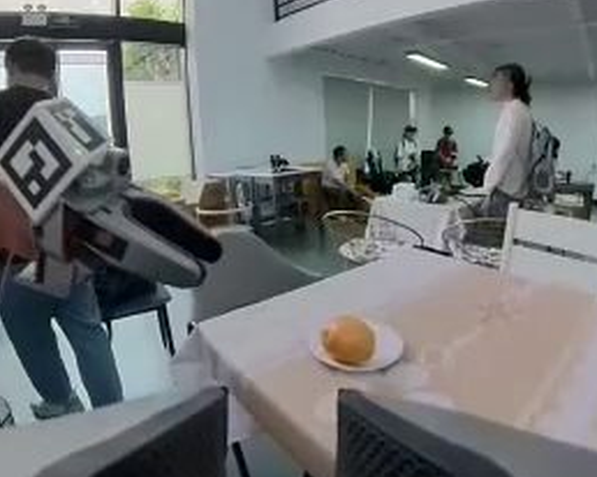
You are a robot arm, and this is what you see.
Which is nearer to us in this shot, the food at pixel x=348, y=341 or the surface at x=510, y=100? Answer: When the food at pixel x=348, y=341 and the surface at x=510, y=100 are compared by distance to the camera, the closer is the food at pixel x=348, y=341.
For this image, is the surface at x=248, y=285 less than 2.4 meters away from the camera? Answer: yes
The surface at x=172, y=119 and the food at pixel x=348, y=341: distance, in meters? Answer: The distance from the surface at x=172, y=119 to the food at pixel x=348, y=341 is 4.57 meters.
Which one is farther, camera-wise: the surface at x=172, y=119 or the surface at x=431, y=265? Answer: Comparing the surface at x=431, y=265 and the surface at x=172, y=119, the more distant object is the surface at x=172, y=119.
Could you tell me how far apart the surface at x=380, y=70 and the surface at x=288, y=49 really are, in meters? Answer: The surface at x=380, y=70 and the surface at x=288, y=49 are 2.67 meters apart.
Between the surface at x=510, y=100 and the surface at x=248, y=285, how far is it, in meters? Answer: The distance from the surface at x=248, y=285 to the surface at x=510, y=100 is 2.06 meters.
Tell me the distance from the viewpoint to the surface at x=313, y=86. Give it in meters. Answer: In camera coordinates, the surface at x=313, y=86 has a depth of 5.49 meters.
